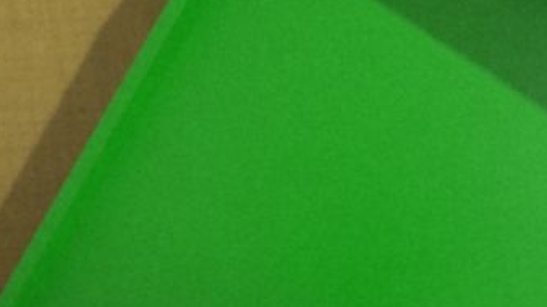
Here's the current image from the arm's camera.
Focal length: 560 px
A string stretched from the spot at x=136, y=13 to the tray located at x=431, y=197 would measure 9.4 centimetres.
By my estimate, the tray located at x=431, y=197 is 14.9 centimetres from the camera.
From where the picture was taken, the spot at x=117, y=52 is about 15.6 centimetres away.
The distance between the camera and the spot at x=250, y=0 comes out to 14.7 centimetres.
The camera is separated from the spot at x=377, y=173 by 15.0 centimetres.
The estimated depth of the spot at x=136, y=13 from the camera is 15.4 centimetres.
